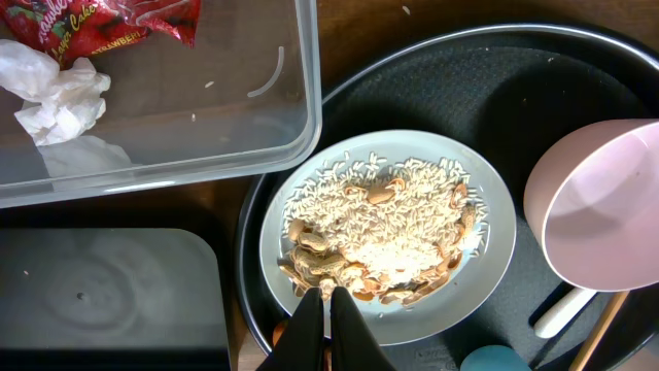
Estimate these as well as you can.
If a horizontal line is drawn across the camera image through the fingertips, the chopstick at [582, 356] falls below it.
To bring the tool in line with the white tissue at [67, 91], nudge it left.
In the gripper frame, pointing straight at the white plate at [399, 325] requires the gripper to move down.
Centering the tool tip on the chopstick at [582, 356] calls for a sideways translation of 0.225 m right.
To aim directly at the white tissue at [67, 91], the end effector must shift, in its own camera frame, up.
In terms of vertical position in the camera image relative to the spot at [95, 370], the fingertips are further up.
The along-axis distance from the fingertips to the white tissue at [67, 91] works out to 0.132 m.
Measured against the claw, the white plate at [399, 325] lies right.
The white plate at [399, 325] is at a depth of 0.288 m.
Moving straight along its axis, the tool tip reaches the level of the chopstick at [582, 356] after 0.128 m.
